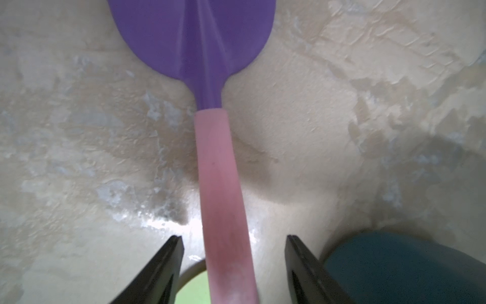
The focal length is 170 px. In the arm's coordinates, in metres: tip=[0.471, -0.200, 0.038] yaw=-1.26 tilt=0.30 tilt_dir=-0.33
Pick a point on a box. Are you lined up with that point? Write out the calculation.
Box: pixel (395, 265)
Where the gripper would land: (235, 243)
Error right in the image: about 0.085 m
Error up in the image: about -0.010 m
Image right, in the arm's axes = (cos(yaw), sin(yaw)) = (cos(-1.26), sin(-1.26)) = (0.306, -0.952)
Image up, in the arm's axes = (-sin(yaw), cos(yaw)) = (0.952, 0.306)
Move = error right * image right + error up * image up = 0.085 * (0.306, -0.952) + (-0.010) * (0.952, 0.306) = (0.016, -0.084) m
Goal = tip + move = (0.471, -0.200) + (0.016, -0.084) = (0.487, -0.284) m
Length of the move = sqrt(0.016^2 + (-0.084)^2) = 0.086 m
Lined up (within 0.02 m)? 0.086 >= 0.02, so no
